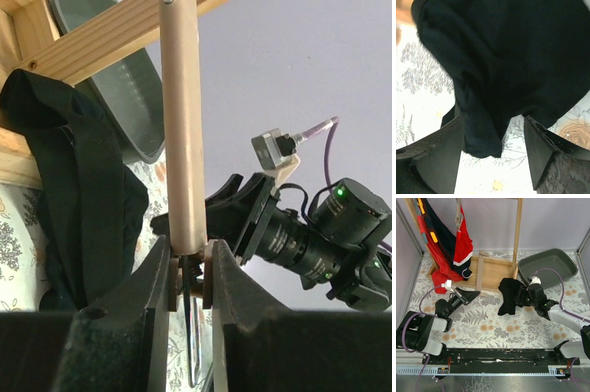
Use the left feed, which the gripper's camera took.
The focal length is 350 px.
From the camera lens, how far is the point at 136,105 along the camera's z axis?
738 mm

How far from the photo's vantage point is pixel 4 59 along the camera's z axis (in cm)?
36.5

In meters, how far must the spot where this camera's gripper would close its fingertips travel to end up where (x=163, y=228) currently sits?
0.22

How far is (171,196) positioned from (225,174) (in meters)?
0.74

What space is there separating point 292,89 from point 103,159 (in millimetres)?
623

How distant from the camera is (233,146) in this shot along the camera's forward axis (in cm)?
85.7

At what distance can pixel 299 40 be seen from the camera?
805mm

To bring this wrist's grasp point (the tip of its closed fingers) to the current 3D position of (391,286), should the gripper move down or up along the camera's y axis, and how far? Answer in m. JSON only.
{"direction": "down", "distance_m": 0.080}

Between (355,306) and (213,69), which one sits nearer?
(355,306)

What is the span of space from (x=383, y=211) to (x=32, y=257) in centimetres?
33.9

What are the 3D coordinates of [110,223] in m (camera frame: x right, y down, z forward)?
(-0.079, 0.025, 0.322)

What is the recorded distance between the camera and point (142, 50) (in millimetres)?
727

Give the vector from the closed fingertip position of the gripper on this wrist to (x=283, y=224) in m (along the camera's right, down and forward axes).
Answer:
(0.093, 0.009, 0.221)

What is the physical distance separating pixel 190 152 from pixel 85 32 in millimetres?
290

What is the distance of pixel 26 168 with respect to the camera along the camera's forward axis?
0.29m

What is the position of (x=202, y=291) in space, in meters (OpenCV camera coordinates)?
(0.002, 0.035, 0.127)

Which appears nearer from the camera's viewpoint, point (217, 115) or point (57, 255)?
point (57, 255)

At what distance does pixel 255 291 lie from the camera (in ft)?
0.29

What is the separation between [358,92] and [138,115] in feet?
1.62

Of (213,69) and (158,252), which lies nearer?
(158,252)

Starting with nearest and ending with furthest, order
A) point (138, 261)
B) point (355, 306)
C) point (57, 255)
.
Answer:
point (57, 255), point (355, 306), point (138, 261)

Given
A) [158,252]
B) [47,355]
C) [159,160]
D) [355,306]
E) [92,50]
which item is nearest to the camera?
[47,355]

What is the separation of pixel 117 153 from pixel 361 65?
68.0 cm

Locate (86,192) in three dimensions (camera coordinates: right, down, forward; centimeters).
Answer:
(-9.4, -0.3, 30.4)

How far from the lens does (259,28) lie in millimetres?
822

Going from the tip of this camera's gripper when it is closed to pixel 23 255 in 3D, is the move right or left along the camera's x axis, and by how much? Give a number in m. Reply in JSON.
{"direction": "left", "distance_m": 0.144}

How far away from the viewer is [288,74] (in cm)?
81.7
